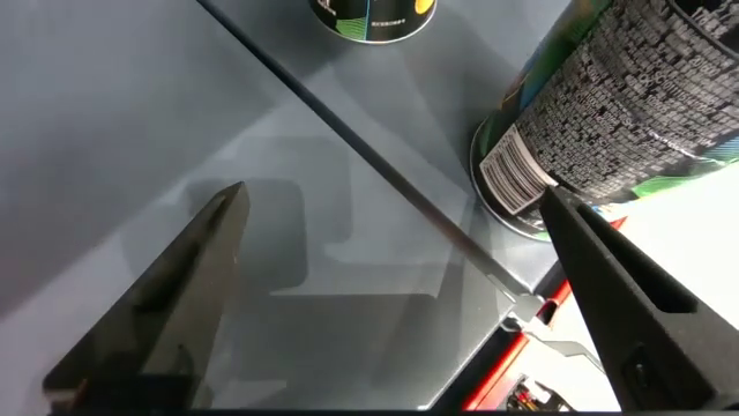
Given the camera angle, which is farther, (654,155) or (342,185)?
(342,185)

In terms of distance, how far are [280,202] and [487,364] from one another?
0.106 metres

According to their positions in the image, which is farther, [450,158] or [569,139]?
[450,158]

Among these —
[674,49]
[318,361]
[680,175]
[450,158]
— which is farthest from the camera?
[450,158]

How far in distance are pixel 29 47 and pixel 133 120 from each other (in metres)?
0.064

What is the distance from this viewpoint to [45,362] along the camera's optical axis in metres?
0.137

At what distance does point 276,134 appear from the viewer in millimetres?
172

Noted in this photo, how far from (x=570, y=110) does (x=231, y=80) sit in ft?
0.482

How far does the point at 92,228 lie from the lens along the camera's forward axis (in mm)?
153

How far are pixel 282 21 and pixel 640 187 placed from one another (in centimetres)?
17.3

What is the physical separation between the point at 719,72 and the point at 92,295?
0.639 feet

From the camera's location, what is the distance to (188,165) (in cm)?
16.4

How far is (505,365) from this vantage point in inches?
5.82

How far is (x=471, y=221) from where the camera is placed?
163 mm

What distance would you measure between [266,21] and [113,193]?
0.109 meters

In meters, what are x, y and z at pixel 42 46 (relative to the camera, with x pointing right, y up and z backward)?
(-0.153, 0.080, -0.177)

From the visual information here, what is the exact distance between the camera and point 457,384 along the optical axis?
0.472ft

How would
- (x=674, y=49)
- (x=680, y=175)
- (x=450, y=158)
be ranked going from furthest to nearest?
(x=450, y=158) > (x=680, y=175) > (x=674, y=49)

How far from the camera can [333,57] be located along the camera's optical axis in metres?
0.186

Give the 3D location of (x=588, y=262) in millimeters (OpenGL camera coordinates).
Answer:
(59, -12, -102)

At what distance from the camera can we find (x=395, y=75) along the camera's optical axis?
184mm

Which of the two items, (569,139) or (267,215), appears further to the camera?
(267,215)

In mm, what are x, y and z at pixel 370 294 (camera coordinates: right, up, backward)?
(0, -31, -152)
